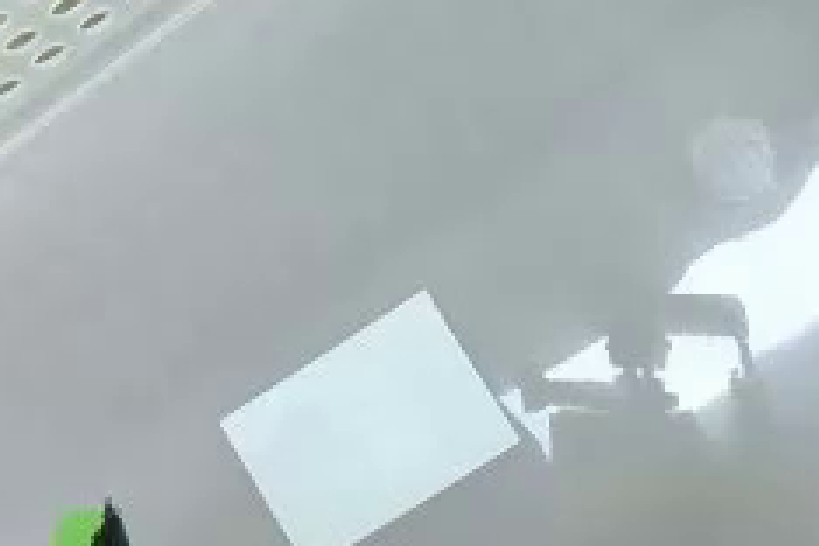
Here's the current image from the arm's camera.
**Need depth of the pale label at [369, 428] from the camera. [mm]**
~241 millimeters

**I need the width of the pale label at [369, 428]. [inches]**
~1.4 inches

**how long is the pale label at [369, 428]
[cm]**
~5.0 centimeters

